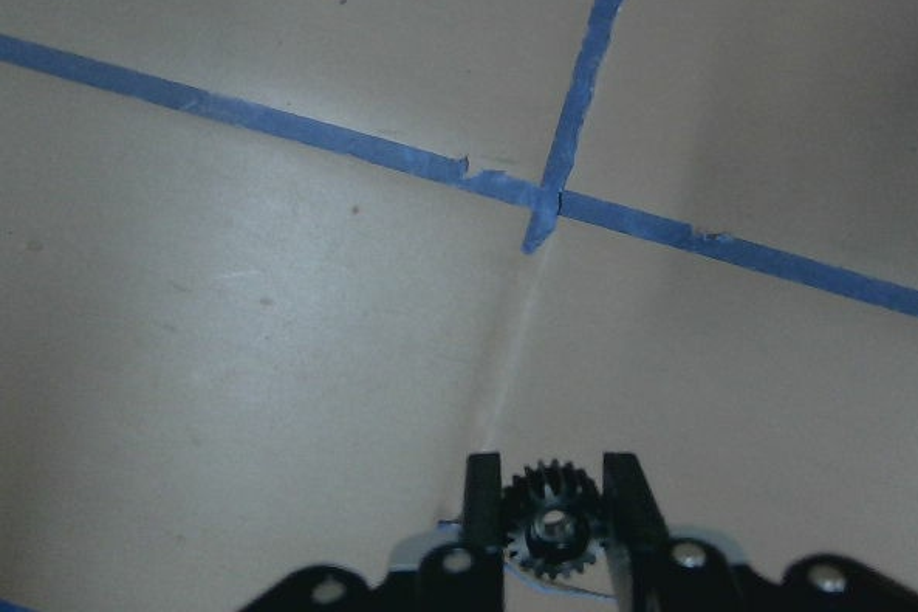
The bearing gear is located 0.7in from the end effector's fingertips.
